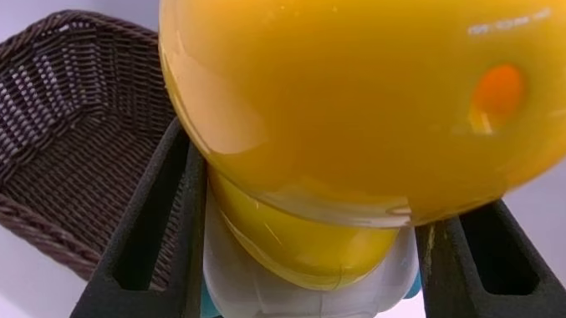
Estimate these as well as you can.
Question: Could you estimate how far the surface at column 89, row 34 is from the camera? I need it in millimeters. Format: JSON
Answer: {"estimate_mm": 477}

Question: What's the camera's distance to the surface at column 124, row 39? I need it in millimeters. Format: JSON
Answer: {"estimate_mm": 462}

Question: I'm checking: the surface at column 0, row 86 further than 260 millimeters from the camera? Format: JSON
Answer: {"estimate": true}

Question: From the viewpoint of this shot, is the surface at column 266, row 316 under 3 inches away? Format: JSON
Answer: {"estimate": false}

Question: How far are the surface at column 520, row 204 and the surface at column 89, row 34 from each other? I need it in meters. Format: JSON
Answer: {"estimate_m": 0.377}

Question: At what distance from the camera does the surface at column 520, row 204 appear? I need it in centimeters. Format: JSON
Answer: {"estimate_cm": 37.0}

